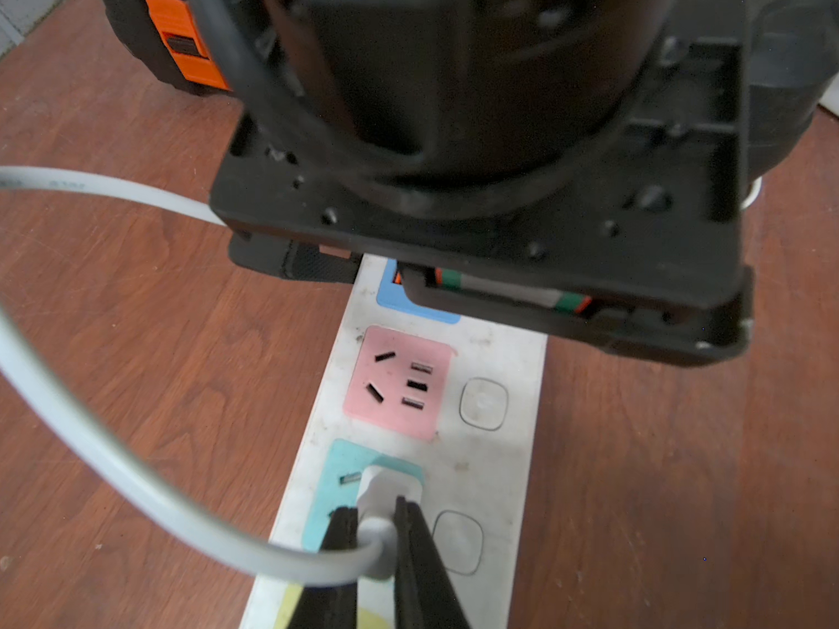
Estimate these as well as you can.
**Relative move from jaws to the strip near (503, 358)?**
4.4 cm right / 1.4 cm up / 5.5 cm forward.

